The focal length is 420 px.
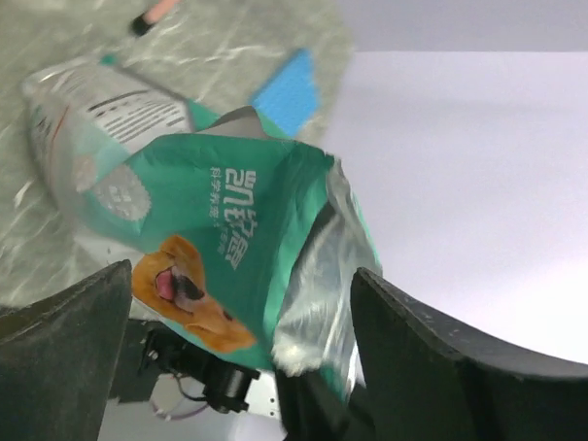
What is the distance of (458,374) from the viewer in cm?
7.3

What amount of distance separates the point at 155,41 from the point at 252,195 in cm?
38.6

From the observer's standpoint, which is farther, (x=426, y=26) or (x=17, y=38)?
(x=426, y=26)

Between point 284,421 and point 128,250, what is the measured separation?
0.175 metres

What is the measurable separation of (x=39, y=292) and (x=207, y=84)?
364 millimetres

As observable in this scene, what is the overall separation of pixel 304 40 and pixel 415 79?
29.1cm

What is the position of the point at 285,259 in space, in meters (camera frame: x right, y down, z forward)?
(-0.005, 0.020, 0.216)

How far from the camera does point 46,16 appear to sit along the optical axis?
395 millimetres

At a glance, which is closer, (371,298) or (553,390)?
(553,390)

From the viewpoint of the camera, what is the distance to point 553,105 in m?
0.842

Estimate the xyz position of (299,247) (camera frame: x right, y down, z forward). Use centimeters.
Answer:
(0.2, 1.4, 21.8)

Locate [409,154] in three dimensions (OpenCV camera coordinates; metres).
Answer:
(0.247, -0.141, 0.929)

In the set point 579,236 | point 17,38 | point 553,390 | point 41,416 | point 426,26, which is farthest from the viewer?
point 426,26

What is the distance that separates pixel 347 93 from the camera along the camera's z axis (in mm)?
1029

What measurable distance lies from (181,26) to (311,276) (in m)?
0.458

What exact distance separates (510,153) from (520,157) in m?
0.019

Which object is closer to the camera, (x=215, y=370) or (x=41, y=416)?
(x=41, y=416)

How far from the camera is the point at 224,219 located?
24.7 centimetres

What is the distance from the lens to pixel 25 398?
0.257 ft

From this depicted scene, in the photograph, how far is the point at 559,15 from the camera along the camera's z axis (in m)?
0.780

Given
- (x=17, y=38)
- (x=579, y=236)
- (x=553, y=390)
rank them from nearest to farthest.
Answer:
(x=553, y=390), (x=17, y=38), (x=579, y=236)

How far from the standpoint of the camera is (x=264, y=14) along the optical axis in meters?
0.699

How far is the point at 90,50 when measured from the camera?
1.450 feet
